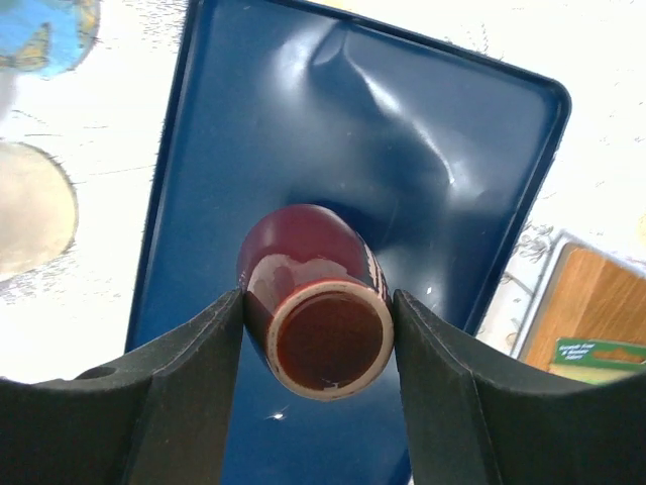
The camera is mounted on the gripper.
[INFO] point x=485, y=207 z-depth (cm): 22.7
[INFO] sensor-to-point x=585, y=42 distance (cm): 20.2
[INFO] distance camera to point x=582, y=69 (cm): 20.5
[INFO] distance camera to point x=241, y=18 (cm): 22.4
